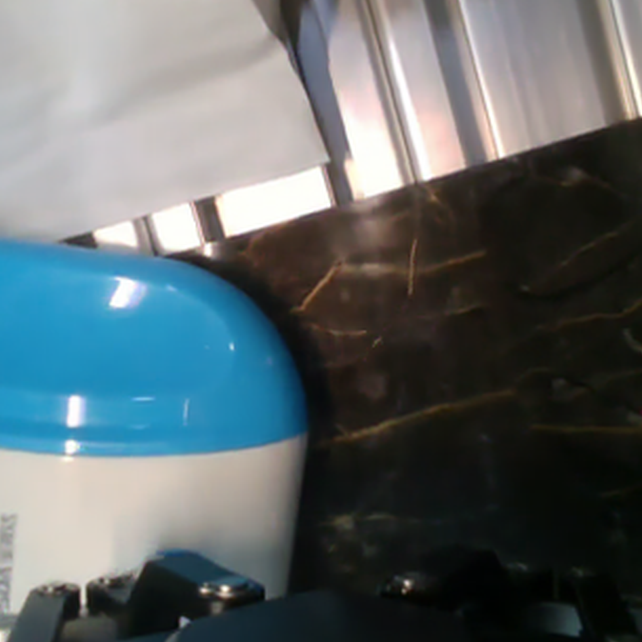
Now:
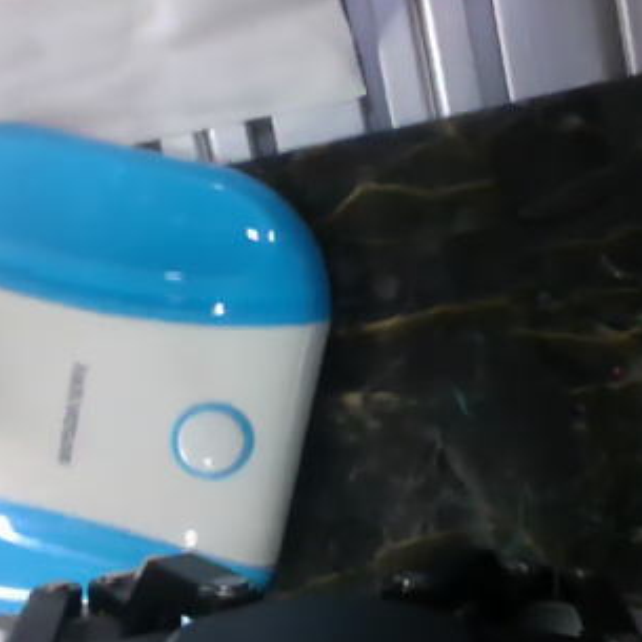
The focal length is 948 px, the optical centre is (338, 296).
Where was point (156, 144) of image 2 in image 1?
[88, 237]
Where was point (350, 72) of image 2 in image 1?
[309, 137]
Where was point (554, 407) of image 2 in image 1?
[583, 513]
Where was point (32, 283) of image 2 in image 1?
out of view
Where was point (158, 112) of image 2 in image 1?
[89, 201]
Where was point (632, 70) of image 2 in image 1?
[639, 111]
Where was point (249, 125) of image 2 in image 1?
[198, 205]
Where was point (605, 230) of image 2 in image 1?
[624, 300]
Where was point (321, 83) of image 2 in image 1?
[275, 152]
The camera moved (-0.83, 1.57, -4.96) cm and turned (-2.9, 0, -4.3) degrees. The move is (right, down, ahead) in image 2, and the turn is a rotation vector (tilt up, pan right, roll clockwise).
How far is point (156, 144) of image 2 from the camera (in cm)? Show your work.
In image 1: (88, 237)
Lens distortion: small
Corrected for the turn = (88, 237) rotated by (2.9, 0, 4.3) degrees = (94, 170)
Shift in x = 94 - 156 = -62 px
Pixels from centre = 94 - 338 = -244 px
Depth = (focal length * move right - pixels from centre * move ahead) / shift = (948 * (-0.83) - (-244) * (-4.96)) / (-62) = (-786.84 - 1210.24) / (-62) = -1997.08 / (-62) = 32.2 cm
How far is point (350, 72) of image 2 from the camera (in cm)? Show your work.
In image 1: (309, 137)
Lens distortion: small
Corrected for the turn = (309, 137) rotated by (2.9, 0, 4.3) degrees = (323, 85)
Shift in x = 323 - 350 = -27 px
Pixels from centre = 323 - 338 = -15 px
Depth = (focal length * move right - pixels from centre * move ahead) / shift = (948 * (-0.83) - (-15) * (-4.96)) / (-27) = (-786.84 - 74.4) / (-27) = -861.24 / (-27) = 31.9 cm
